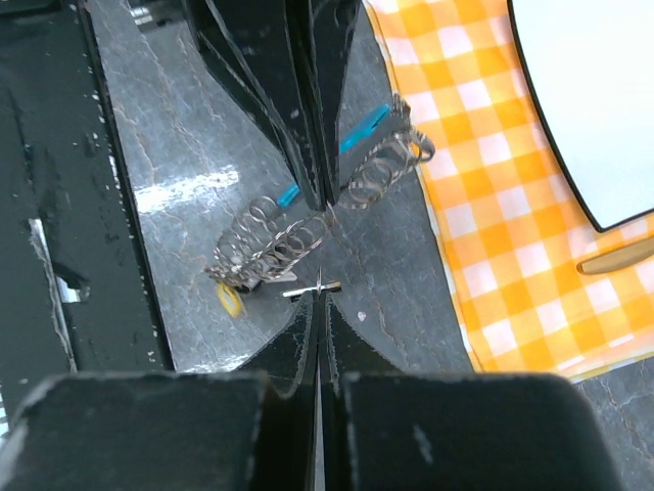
Input: Let me know the depth of the surface at 462,109. [cm]
Output: Roughly 33.9 centimeters
Input: Between the surface at 198,273 and the surface at 114,140, what's the distance in cm?
Output: Roughly 12.3 centimeters
Input: In this picture, how far from the camera is the surface at 114,140 in cm?
Output: Roughly 31.1 centimeters
Input: Compute the depth of the surface at 483,298 in camera coordinates. [cm]
Output: Roughly 32.7 centimeters
Input: Compute the depth of the surface at 626,457 in camera coordinates. [cm]
Output: Roughly 33.8 centimeters
Input: I want to know how far the surface at 636,331 is from the camera. [cm]
Output: Roughly 34.1 centimeters
Input: Tell me how far into the scene the surface at 103,58 sits, measured from the camera. [cm]
Output: Roughly 31.5 centimeters
